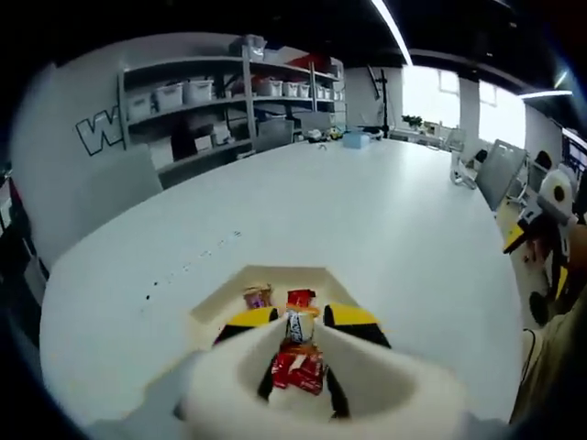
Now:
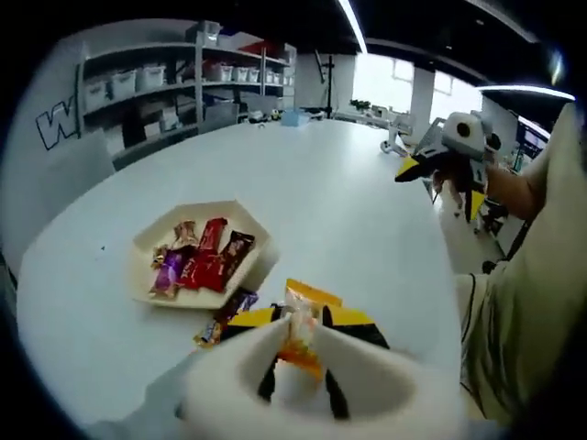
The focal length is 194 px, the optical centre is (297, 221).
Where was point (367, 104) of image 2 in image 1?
[419, 119]
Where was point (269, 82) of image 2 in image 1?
[320, 98]
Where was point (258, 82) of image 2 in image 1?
[309, 97]
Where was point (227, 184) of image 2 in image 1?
[299, 229]
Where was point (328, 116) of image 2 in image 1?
[385, 135]
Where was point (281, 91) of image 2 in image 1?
[332, 106]
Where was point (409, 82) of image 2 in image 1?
[455, 93]
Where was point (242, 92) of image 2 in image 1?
[294, 107]
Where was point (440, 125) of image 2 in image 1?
[500, 147]
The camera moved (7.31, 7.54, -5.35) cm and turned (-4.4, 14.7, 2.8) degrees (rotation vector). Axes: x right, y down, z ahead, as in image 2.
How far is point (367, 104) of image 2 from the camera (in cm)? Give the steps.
Match in image 1: (419, 119)
Lens distortion: too large to triangulate
Depth by eye ≈ 318.6 cm
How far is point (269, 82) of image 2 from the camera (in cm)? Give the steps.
Match in image 1: (320, 98)
Lens distortion: too large to triangulate
Depth by eye ≈ 293.5 cm
